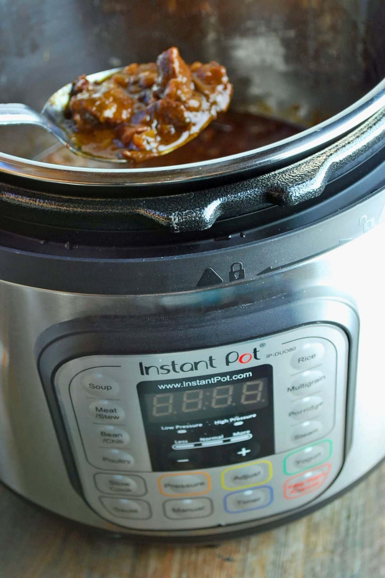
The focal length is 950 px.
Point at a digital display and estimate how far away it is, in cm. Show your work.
Position in the image: (206, 401)
Edge pixels: (146, 409), (267, 393)
Apparent span = sqrt((267 - 146)^2 + (409 - 393)^2) = 122 px
Actual span ≈ 6.9 cm
Depth = focal length * actual span / apparent span = 950 * 6.9 / 122 = 53.7 cm
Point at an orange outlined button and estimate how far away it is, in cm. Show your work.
Position in the image: (184, 484)
Edge pixels: (158, 485), (210, 482)
Apparent span = sqrt((210 - 158)^2 + (485 - 482)^2) = 52 px
Actual span ≈ 3.2 cm
Depth = focal length * actual span / apparent span = 950 * 3.2 / 52 = 58.5 cm
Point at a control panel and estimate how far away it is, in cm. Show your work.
Position in the image: (206, 429)
Edge pixels: (70, 448), (345, 406)
Apparent span = sqrt((345 - 70)^2 + (448 - 406)^2) = 278 px
Actual span ≈ 16.4 cm
Depth = focal length * actual span / apparent span = 950 * 16.4 / 278 = 56.0 cm
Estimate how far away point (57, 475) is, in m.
0.60
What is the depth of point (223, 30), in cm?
77.4
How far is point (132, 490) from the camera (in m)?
0.59
